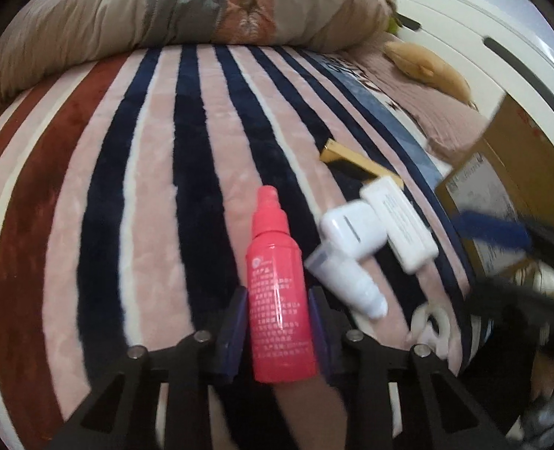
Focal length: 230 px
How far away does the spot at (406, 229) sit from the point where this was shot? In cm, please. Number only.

15.8

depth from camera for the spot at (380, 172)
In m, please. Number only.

0.202

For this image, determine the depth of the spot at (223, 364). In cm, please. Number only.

6.5

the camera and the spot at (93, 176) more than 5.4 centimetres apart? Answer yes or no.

Yes.

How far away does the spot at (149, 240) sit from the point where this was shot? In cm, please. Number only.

12.4

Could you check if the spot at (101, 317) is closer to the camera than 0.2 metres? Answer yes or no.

Yes.

